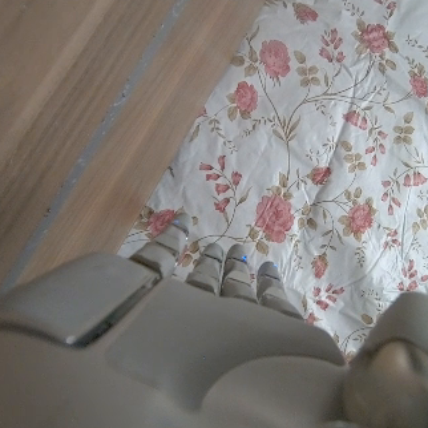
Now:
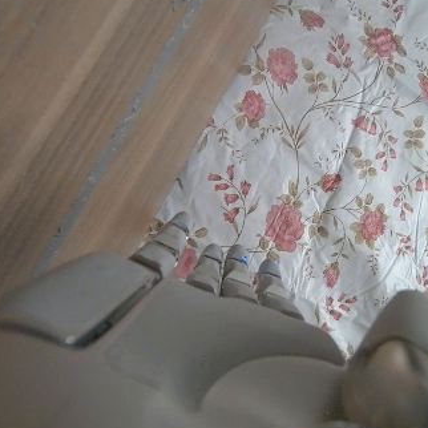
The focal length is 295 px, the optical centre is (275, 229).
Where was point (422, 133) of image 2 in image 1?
[411, 129]
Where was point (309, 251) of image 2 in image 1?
[297, 243]
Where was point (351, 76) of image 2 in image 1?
[343, 71]
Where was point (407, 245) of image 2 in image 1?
[394, 238]
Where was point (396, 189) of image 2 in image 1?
[385, 184]
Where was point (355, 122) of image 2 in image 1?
[346, 117]
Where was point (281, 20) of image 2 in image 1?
[274, 12]
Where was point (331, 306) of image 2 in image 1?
[318, 296]
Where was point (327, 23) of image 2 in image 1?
[320, 17]
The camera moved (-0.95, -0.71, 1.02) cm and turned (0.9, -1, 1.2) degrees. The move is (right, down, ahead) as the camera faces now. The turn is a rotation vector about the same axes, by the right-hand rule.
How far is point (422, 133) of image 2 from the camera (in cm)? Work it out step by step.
Match in image 1: (411, 129)
Lens distortion: small, but non-square pixels can throw off triangulation
Estimated depth ≈ 60.6 cm
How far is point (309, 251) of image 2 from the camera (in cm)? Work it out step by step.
Match in image 1: (297, 243)
Lens distortion: small
Corrected for the turn = (297, 243) rotated by (-0.9, 1, -1.2) degrees = (303, 247)
Disparity in x = 303 - 309 = -6 px, too small to triangulate
Estimated depth ≈ 56.8 cm
